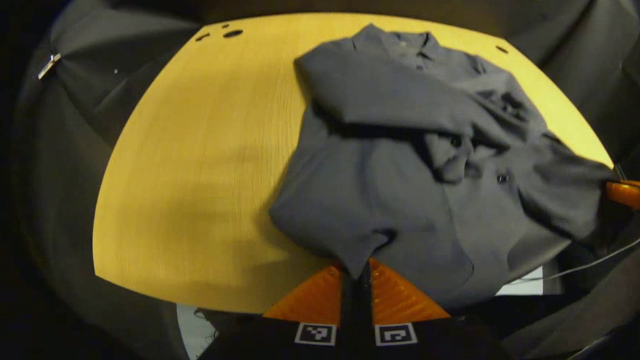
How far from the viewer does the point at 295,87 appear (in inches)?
13.51

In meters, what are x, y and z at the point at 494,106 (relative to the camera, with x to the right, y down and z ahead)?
(0.240, -0.114, 0.241)

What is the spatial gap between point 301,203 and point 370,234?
76 mm

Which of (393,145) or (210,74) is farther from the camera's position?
(210,74)

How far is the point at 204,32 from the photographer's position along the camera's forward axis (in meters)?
0.49

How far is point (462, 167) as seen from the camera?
224mm

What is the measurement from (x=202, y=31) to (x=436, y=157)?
0.73m

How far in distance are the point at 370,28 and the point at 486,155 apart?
420 mm

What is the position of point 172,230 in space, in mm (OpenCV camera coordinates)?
(-178, 71, 233)

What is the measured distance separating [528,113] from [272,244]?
0.39 metres

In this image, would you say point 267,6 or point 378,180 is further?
point 267,6

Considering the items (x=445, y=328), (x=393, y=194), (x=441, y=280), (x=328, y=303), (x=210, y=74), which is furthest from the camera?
(x=210, y=74)

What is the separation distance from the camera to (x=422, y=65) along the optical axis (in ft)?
1.25

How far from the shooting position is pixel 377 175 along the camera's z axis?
24.2 centimetres

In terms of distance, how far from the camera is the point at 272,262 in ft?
0.71

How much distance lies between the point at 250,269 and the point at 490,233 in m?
0.26

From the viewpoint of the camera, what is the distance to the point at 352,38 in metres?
0.42

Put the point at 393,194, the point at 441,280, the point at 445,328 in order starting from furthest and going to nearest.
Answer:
1. the point at 393,194
2. the point at 441,280
3. the point at 445,328

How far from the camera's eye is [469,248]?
0.634 ft

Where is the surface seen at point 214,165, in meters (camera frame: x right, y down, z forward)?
(-0.134, -0.018, 0.274)

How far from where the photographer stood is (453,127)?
0.23m

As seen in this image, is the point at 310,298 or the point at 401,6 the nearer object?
the point at 310,298

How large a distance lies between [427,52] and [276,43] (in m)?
0.34
